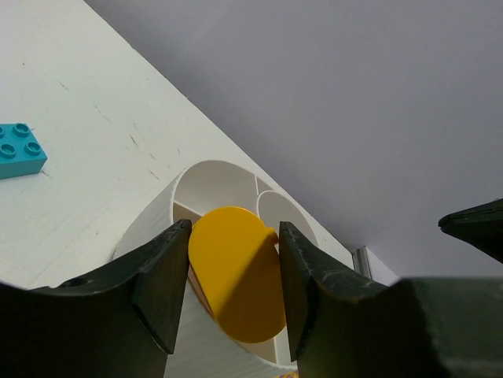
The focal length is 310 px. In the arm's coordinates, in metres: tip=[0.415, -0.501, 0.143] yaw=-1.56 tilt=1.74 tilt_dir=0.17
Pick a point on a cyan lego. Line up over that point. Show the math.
Cyan lego: pixel (23, 157)
Going straight down, the gripper lands at: (234, 226)
Gap right in the image: about -0.105 m
Gap up in the image: about 0.066 m
Image right, in the arm's axes = (cos(yaw), sin(yaw)) = (cos(-1.56), sin(-1.56)) = (0.011, -1.000)
Image up, in the arm's axes = (-sin(yaw), cos(yaw)) = (1.000, 0.011)
Move = gap right * image right + gap up * image up = -0.105 * (0.011, -1.000) + 0.066 * (1.000, 0.011) = (0.065, 0.106) m
Target = tip + move = (0.415, -0.501) + (0.065, 0.106) = (0.480, -0.395) m
Length of the move = sqrt(0.065^2 + 0.106^2) = 0.124 m
Lined up to begin with (within 0.02 m)? 0.124 >= 0.02, so no
